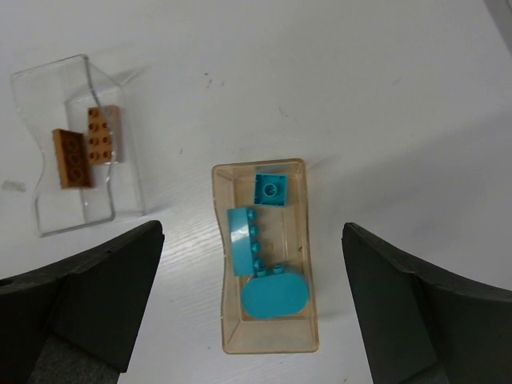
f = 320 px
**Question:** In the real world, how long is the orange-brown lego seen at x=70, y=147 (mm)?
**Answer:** 63 mm.

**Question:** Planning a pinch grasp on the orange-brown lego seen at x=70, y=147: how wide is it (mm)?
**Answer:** 31 mm.

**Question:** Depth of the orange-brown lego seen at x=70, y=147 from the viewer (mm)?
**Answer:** 336 mm.

